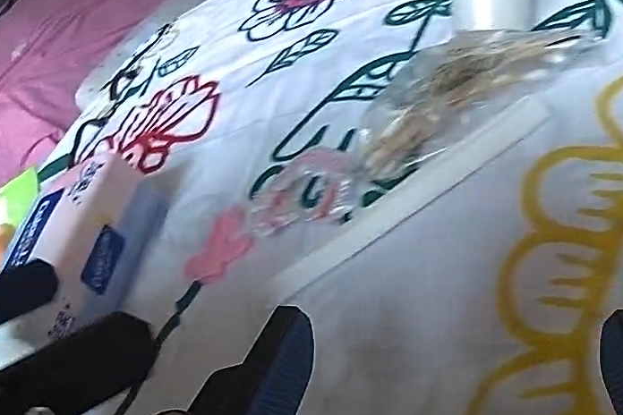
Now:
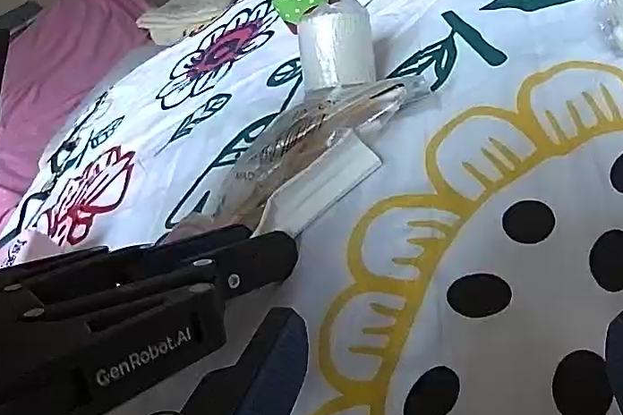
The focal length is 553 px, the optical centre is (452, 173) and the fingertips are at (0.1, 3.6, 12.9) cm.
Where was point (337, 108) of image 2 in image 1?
[509, 50]
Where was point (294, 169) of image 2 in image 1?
[457, 108]
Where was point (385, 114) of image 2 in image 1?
[554, 64]
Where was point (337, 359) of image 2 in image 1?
[524, 310]
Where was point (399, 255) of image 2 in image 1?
[585, 206]
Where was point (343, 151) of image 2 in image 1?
[510, 95]
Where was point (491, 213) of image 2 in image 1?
out of view
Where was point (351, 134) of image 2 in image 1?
[519, 78]
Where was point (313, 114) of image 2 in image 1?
[479, 54]
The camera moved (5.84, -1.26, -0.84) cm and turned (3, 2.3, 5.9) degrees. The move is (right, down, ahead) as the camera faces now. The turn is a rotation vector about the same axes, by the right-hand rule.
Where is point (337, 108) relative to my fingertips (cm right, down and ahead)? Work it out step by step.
Match in image 1: (509, 50)
Lens distortion: small
Corrected for the turn = (509, 50) rotated by (-3, -2.3, -5.9) degrees = (475, 76)
Shift in x = 475 - 337 = 138 px
Pixels from centre = 475 - 452 = 23 px
Depth = (focal length · move right - pixels from centre · move ahead) / shift = (553 · 5.84 - 23 · (-0.84)) / 138 = (3229.52 - (-19.32)) / 138 = 3248.84 / 138 = 23.5 cm
Right of the camera = (x - centre x) · depth / focal length = (337 - 452) · 23.5 / 553 = -4.9 cm
Down from the camera = (y - centre y) · depth / focal length = (108 - 173) · 23.5 / 553 = -2.8 cm
From the fingertips = (right, down, depth) - fingertips = (-4.9, -2.8, 23.5) - (0.1, 3.6, 12.9) = (-5.0, -6.4, 10.6) cm
Between the fingers? no
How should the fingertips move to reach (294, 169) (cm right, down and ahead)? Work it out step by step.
Match in image 1: (457, 108)
Lens distortion: small
Corrected for the turn = (457, 108) rotated by (-3, -2.3, -5.9) degrees = (430, 138)
Shift in x = 430 - 294 = 136 px
Pixels from centre = 430 - 452 = -22 px
Depth = (focal length · move right - pixels from centre · move ahead) / shift = (553 · 5.84 - (-22) · (-0.84)) / 136 = (3229.52 - 18.48) / 136 = 3211.04 / 136 = 23.6 cm
Right of the camera ≈ -6.9 cm
Down from the camera ≈ -0.2 cm
From the fingertips = (right, down, depth) - fingertips = (-6.9, -0.2, 23.6) - (0.1, 3.6, 12.9) = (-7.0, -3.8, 10.7) cm
Between the fingers? no
